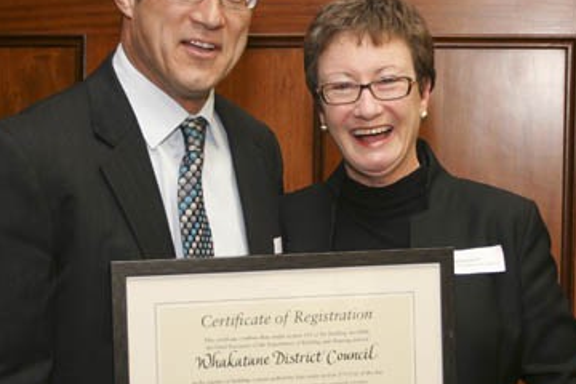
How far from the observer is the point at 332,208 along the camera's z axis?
188 centimetres

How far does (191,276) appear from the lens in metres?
1.48

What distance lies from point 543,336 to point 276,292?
1.77ft

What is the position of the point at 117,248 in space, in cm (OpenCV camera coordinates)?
(-27, 9, 153)

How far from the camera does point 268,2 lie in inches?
111

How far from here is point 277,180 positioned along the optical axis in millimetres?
1996

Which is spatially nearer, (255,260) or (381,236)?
(255,260)

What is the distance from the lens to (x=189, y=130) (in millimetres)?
1727

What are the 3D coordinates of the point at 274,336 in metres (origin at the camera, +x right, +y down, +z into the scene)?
(-0.02, 0.23, 1.53)

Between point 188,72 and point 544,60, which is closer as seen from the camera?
point 188,72

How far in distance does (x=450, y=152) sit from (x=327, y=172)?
364 millimetres

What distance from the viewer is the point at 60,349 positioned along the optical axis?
153 cm

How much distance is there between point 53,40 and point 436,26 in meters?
1.13

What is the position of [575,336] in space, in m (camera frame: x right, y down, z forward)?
(0.53, 0.27, 1.76)

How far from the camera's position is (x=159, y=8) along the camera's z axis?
1.68 meters

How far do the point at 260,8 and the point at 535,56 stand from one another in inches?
31.9

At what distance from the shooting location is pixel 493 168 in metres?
2.78

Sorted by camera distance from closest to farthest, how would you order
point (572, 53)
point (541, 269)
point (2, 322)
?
point (2, 322) < point (541, 269) < point (572, 53)

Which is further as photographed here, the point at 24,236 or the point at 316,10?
the point at 316,10

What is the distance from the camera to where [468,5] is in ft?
9.06

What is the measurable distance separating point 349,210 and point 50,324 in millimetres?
633

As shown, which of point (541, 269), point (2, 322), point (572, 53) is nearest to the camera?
point (2, 322)

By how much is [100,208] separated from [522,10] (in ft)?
5.39
